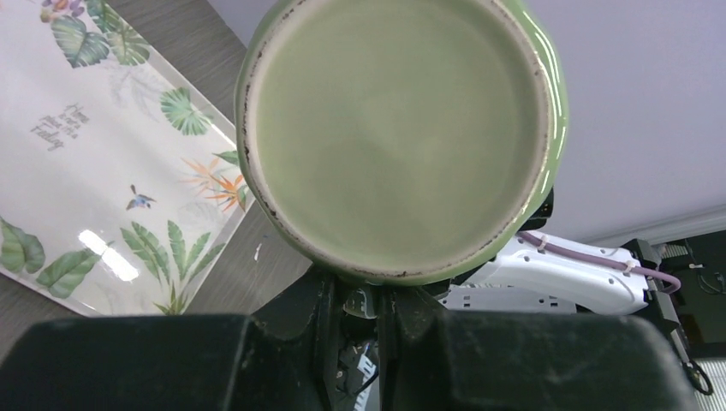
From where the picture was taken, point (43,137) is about 36.8 centimeters away.
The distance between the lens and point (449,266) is 9.0 centimeters.
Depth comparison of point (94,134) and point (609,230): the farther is point (609,230).
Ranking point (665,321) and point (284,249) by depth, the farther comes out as point (284,249).
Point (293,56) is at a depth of 8.1 centimeters.
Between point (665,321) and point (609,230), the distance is 38.5 centimeters.
